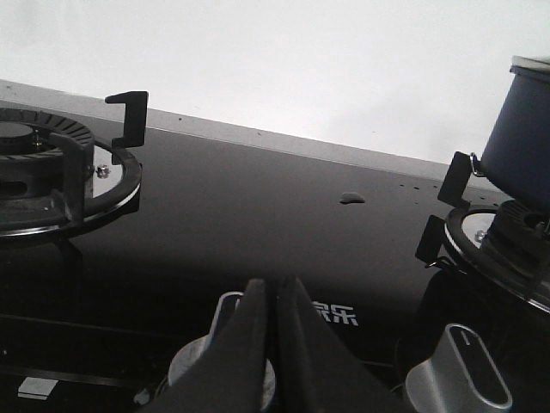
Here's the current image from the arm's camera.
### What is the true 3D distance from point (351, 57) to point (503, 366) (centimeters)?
Best guess: 40.4 cm.

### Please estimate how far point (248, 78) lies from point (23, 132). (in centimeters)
~29.9 cm

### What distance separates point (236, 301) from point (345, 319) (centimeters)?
Straight line: 9.1 cm.

